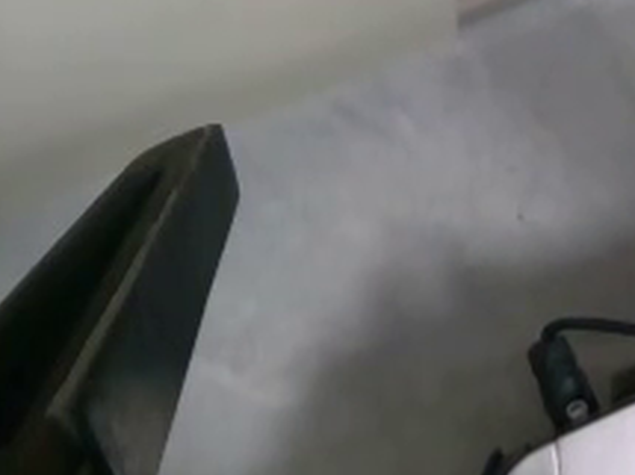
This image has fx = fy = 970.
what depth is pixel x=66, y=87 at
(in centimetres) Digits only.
54.3

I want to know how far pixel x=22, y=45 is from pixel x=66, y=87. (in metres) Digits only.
0.062

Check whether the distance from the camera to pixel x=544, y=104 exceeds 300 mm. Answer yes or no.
Yes.

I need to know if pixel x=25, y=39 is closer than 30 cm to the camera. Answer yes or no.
No.

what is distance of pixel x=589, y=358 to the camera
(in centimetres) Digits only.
51.9

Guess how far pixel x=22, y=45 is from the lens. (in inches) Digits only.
19.0

